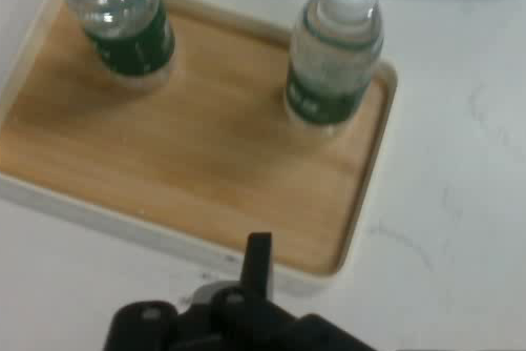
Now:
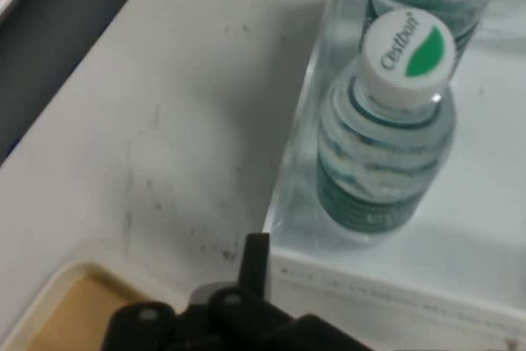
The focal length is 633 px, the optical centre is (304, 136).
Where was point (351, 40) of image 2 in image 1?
out of view
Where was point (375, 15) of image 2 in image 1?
out of view
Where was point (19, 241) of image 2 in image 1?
out of view
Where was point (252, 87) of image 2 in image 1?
out of view
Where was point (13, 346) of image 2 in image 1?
[33, 36]
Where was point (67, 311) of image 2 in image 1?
[64, 14]
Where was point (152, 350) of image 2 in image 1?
on the gripper
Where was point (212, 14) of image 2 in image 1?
out of view
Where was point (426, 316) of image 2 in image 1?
out of view
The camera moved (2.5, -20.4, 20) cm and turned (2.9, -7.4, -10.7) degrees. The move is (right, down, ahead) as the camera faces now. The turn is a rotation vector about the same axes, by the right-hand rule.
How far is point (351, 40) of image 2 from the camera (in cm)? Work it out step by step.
Same point in image 1: out of view, so can't triangulate
Depth by eye ≈ 42.8 cm
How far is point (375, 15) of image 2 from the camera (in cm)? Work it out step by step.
Same point in image 1: out of view, so can't triangulate
Depth by eye ≈ 32.6 cm
